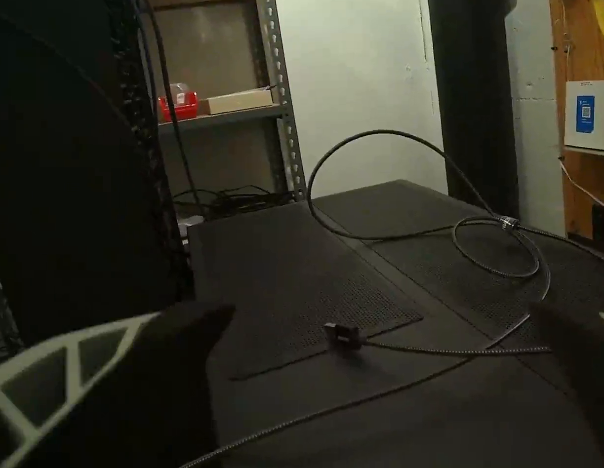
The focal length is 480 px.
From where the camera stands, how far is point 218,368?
1.086ft

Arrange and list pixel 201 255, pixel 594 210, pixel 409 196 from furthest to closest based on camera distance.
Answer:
pixel 594 210, pixel 409 196, pixel 201 255

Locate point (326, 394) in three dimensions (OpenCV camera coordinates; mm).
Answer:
(13, 94, 284)

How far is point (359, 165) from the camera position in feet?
6.063

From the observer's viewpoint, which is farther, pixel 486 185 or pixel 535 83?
pixel 486 185

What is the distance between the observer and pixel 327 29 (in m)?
1.685

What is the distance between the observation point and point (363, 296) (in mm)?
391

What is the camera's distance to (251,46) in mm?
1629

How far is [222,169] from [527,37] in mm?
1164

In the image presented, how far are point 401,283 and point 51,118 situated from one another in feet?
1.040

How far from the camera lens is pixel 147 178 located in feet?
1.403

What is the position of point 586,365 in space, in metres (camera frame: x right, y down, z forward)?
(0.055, 0.027, 0.088)

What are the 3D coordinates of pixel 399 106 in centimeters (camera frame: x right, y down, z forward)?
(37.4, -49.9, 182.8)

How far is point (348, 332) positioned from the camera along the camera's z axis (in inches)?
12.79

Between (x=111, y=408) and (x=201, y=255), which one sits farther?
(x=201, y=255)

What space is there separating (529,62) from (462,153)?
0.403 metres

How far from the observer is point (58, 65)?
0.382 metres

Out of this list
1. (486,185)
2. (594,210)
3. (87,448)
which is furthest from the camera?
(486,185)

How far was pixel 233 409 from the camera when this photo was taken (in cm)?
28.6

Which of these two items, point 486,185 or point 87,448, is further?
point 486,185

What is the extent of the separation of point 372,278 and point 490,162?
143.2 cm

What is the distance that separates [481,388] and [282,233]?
35.6 cm

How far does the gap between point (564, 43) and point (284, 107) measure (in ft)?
2.919
